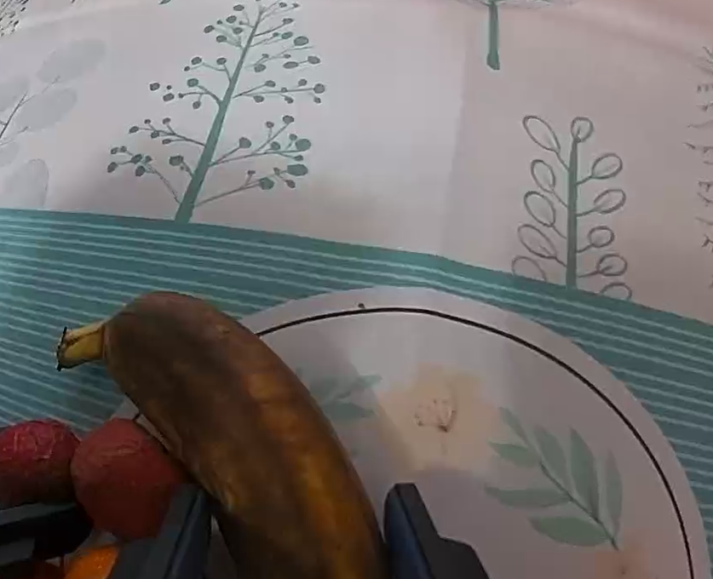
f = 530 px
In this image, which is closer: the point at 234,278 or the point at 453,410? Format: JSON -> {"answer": "point at 453,410"}
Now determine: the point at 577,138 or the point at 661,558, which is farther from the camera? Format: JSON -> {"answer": "point at 577,138"}
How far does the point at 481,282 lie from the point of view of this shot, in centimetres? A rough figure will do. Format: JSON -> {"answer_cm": 15}
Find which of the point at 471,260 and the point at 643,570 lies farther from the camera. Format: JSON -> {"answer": "point at 471,260"}
